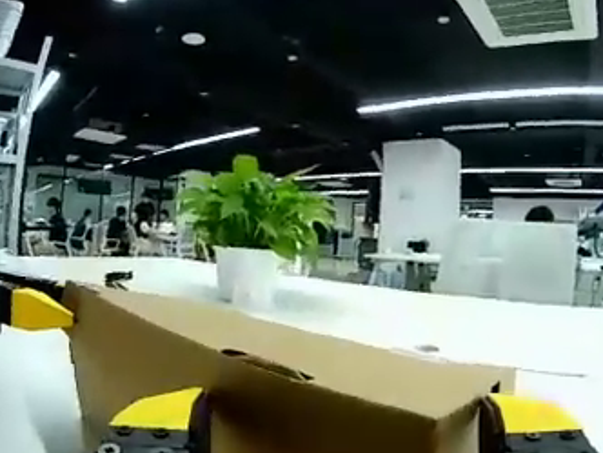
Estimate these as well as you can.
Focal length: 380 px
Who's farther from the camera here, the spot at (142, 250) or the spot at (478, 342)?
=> the spot at (142, 250)
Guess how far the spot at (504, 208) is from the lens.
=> approximately 506 cm
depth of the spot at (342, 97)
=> approximately 419 cm
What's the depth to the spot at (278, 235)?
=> approximately 83 cm
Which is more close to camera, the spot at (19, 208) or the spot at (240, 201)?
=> the spot at (240, 201)
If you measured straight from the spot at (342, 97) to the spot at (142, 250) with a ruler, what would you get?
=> approximately 342 cm
